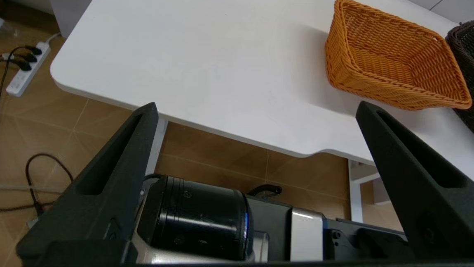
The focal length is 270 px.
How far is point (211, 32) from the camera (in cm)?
47.7
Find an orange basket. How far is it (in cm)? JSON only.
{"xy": [390, 61], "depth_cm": 59.2}
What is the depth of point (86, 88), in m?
0.359
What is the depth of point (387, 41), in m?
0.564
